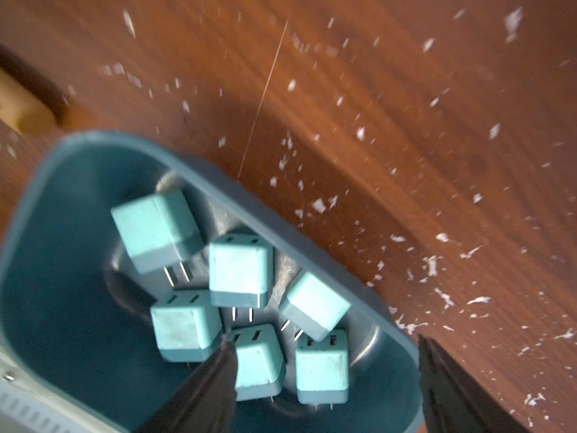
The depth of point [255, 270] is 16.6cm.
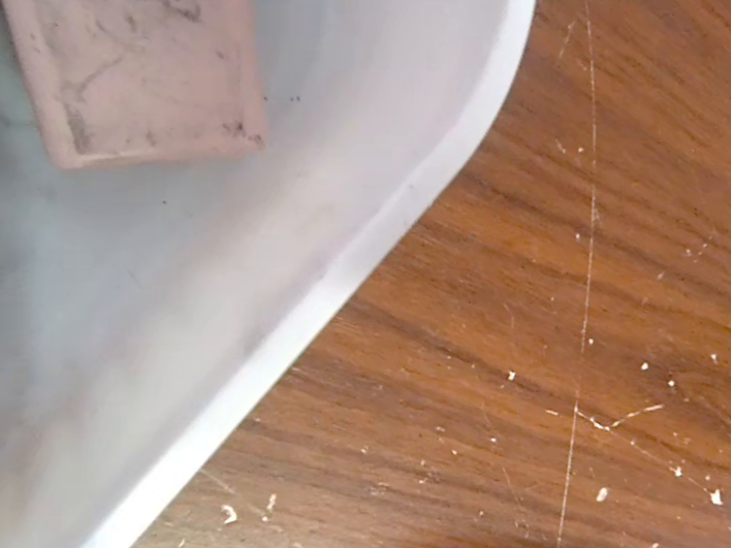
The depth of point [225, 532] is 18.2cm.
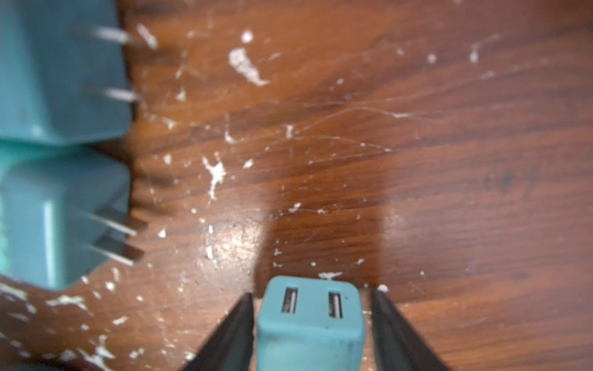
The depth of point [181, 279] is 10.2cm.
